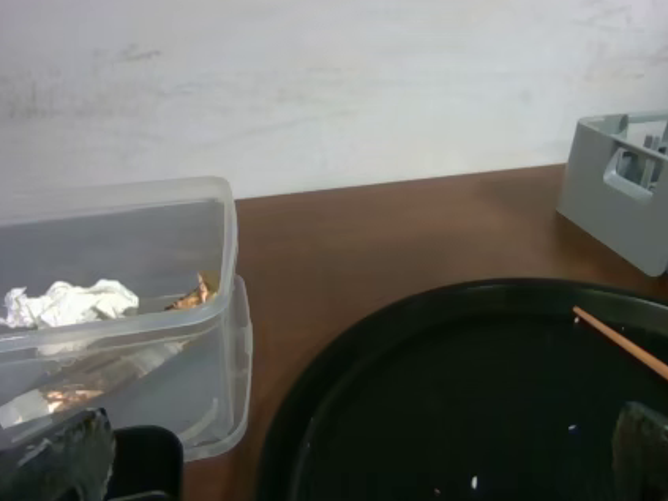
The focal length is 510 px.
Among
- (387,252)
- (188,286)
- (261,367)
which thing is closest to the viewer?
(261,367)

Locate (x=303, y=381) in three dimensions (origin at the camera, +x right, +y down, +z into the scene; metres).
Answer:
(-0.018, 0.083, 0.327)

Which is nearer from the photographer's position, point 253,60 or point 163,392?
point 163,392

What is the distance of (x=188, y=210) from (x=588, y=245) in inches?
14.83

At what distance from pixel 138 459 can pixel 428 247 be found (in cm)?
32.7

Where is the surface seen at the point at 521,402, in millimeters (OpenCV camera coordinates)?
(121, 97, 320)

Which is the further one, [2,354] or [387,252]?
[387,252]

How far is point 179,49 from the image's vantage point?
53.5cm

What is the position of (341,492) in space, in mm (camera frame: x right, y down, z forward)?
(5, 129, 273)

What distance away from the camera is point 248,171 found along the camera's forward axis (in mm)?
610

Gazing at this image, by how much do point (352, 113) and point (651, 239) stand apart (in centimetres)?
34.3

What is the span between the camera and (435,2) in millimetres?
562

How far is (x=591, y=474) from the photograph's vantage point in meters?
0.272

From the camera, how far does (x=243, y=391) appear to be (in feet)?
1.108

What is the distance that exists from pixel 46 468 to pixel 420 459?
246 mm

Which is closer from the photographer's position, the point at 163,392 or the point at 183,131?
the point at 163,392

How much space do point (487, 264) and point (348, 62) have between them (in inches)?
10.88

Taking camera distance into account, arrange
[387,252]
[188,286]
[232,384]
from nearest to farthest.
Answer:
[232,384] → [188,286] → [387,252]

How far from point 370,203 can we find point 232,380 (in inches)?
13.72

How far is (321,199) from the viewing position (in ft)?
2.012

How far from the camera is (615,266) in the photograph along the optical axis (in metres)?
0.460

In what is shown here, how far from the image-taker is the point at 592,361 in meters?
0.348

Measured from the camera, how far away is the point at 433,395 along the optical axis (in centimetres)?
32.9
